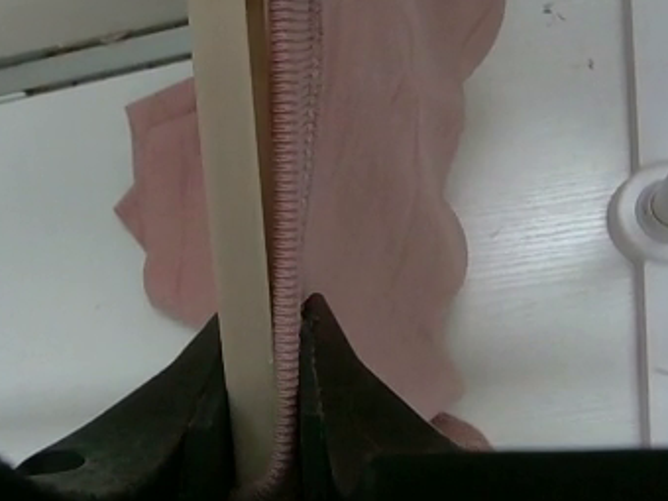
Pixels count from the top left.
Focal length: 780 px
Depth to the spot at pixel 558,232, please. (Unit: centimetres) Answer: about 47.3 centimetres
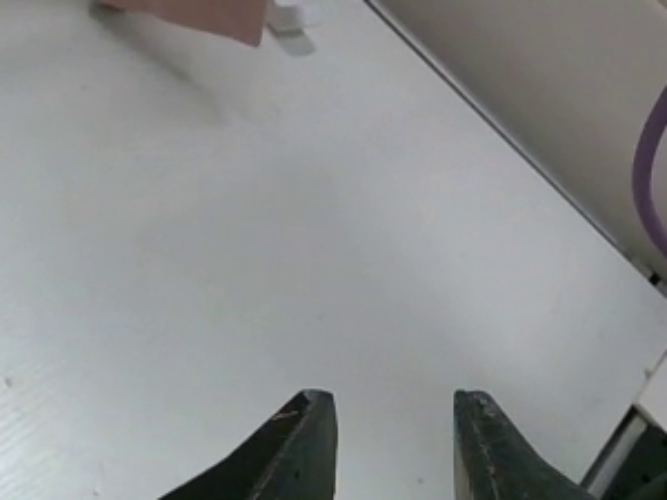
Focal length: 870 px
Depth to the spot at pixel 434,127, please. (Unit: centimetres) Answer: about 67.2 centimetres
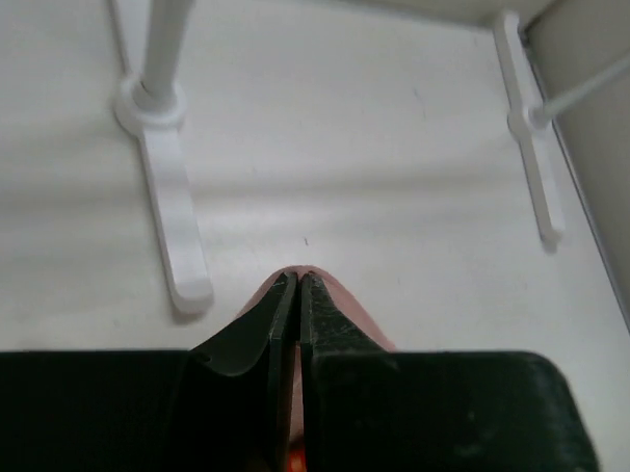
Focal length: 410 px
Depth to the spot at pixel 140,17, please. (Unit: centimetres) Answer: about 36.7 centimetres
